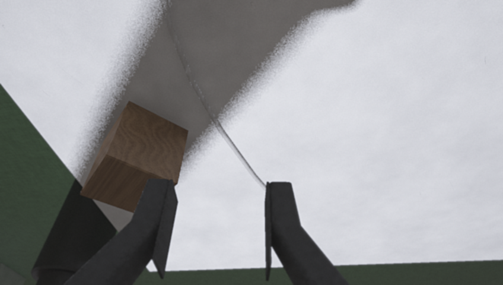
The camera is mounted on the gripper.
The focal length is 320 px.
| end effector approach offset of the spot at pixel (364, 208) | 4.6 inches. |
| end effector tip to the block at pixel (135, 157) distance | 4.5 inches. |
| required lateral move for the spot at pixel (0, 66) | Left. |
| end effector to the spot at pixel (107, 175) axial | 2.4 inches. |
| jaw tips to the spot at pixel (0, 66) forward along the approach axis | 4.6 inches. |
| end effector lateral offset to the spot at pixel (107, 175) | 3.4 inches left. |
| lateral correction for the spot at pixel (364, 208) | Right. |
